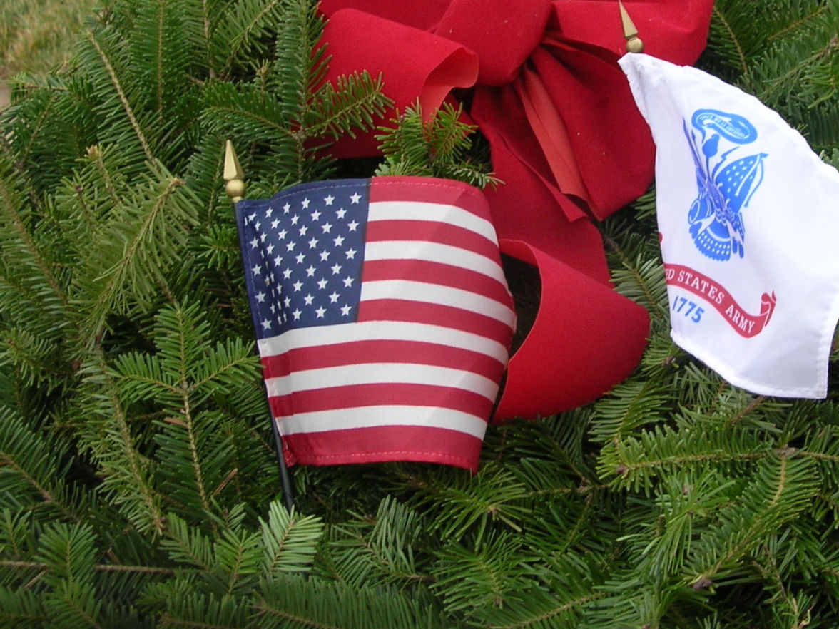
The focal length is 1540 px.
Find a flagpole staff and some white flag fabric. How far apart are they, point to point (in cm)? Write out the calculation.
Flagpole staff: pixel (237, 195), depth ~ 56.3 cm
White flag fabric: pixel (751, 229), depth ~ 53.6 cm
Gap in the image plane ~ 18.5 cm
Depth gap = 56.3 - 53.6 = 2.7 cm
Straight-line distance = sqrt(gap in the image plane**2 + depth gap**2) = sqrt(18.5**2 + 2.7**2) = 18.7 cm
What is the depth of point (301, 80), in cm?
57.9
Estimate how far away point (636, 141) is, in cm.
61.8
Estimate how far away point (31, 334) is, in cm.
56.5
